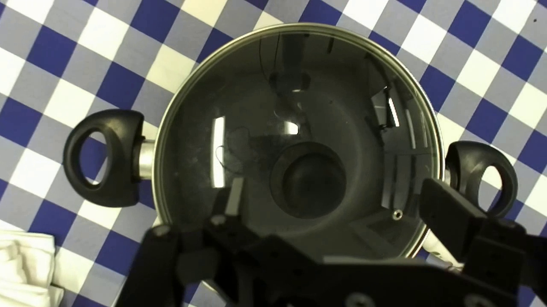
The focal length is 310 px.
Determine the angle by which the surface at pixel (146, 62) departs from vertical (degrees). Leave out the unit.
90

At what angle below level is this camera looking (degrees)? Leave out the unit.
84

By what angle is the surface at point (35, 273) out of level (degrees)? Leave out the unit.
8

